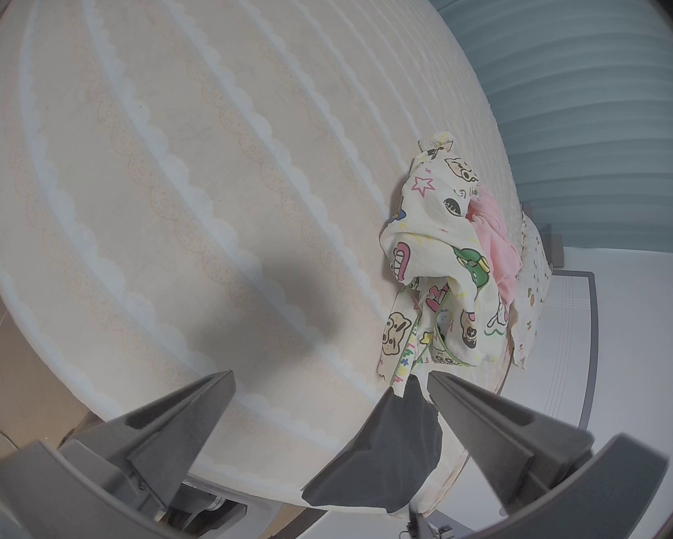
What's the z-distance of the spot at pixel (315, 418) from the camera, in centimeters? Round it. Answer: around 18 centimeters
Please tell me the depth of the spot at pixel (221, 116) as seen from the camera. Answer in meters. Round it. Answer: around 0.13 meters
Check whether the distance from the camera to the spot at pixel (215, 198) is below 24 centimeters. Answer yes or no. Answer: yes
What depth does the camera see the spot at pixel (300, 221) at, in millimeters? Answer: around 171 millimeters
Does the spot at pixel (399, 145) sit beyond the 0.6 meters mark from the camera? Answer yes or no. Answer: no
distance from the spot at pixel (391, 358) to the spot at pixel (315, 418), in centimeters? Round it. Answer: around 10 centimeters
